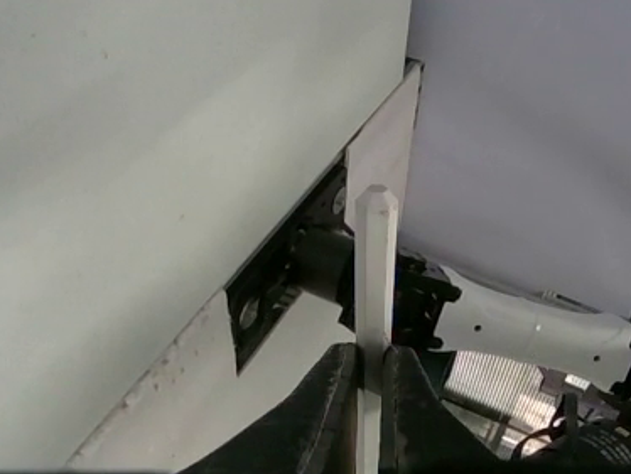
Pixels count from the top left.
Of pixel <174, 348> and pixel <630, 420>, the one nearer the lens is pixel <630, 420>.
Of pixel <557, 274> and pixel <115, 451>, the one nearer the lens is pixel <115, 451>.
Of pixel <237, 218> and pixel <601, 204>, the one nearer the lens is pixel <237, 218>.
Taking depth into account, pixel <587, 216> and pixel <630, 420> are 477 mm apart.
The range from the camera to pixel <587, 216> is 788 mm.
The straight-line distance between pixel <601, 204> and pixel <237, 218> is 483 mm.
